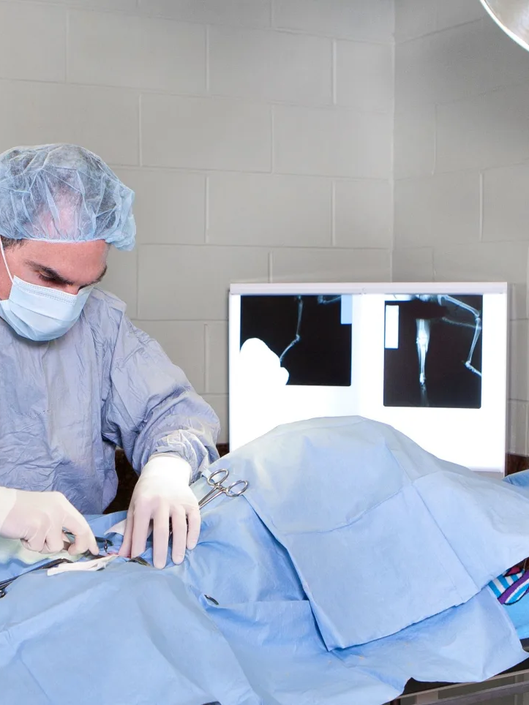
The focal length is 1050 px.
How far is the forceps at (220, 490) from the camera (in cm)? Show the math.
Endpoints: (198, 501), (249, 485)
Actual size ≈ 8.4 cm
Size in the image = sqrt((249 - 198)^2 + (501 - 485)^2) = 53 px
Depth = focal length * actual size / size in the image = 1050 * 8.4 / 53 = 166.4 cm
